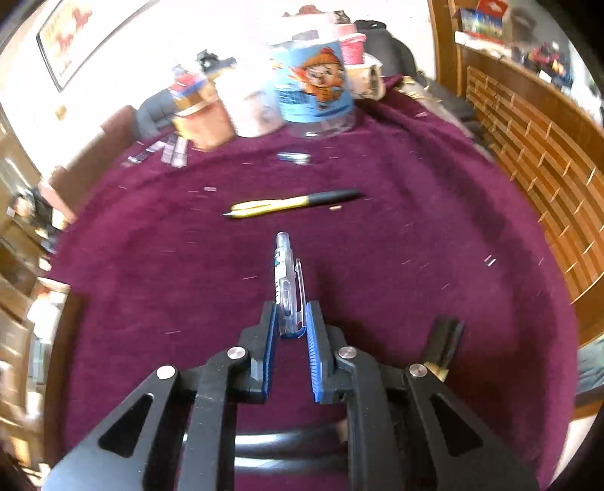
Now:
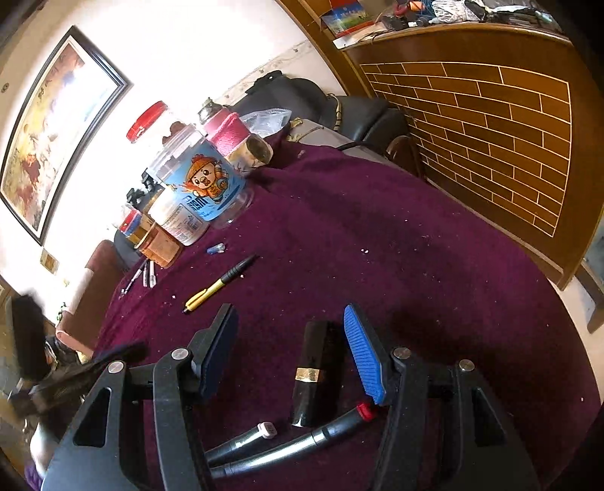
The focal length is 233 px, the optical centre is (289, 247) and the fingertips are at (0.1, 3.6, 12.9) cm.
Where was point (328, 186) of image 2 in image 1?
[464, 168]
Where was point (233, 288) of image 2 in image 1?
[317, 216]
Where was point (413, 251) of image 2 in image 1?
[535, 293]
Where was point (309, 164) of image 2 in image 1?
[438, 132]
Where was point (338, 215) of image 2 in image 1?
[468, 205]
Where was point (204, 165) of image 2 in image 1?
[328, 63]
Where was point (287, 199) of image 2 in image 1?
[407, 152]
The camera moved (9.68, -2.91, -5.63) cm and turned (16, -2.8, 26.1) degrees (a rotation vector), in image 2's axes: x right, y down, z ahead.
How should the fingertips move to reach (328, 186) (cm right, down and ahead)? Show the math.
Match in image 1: (464, 168)
Lens distortion: too large to triangulate
Depth by eye ≈ 22.4 cm
Right of the camera ≈ 3.8 cm
Down from the camera ≈ -6.1 cm
From the fingertips = (right, down, depth) − fingertips = (3.8, -6.1, 22.4) − (0.1, 3.6, 12.9) = (3.7, -9.7, 9.5) cm
Between the fingers? no
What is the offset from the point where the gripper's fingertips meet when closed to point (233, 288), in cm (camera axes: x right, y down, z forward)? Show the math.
Match in image 1: (317, 216)
Lens distortion: small
Corrected for the turn = (317, 216) rotated by (-16, 2.8, -26.1) degrees = (326, 267)
Disparity in x = 326 − 233 = 93 px
Pixels from centre = 326 − 289 = 37 px
Depth = (focal length × move right − pixels from centre × move ahead) ÷ disparity = (233 × 9.68 − 37 × (-5.63)) ÷ 93 = (2255.44 − (-208.31)) ÷ 93 = 2463.75 ÷ 93 = 26.5 cm
Right of the camera ≈ -6.6 cm
Down from the camera ≈ 4.8 cm
From the fingertips = (right, down, depth) − fingertips = (-6.6, 4.8, 26.5) − (0.1, 3.6, 12.9) = (-6.7, 1.2, 13.6) cm
Between the fingers? no
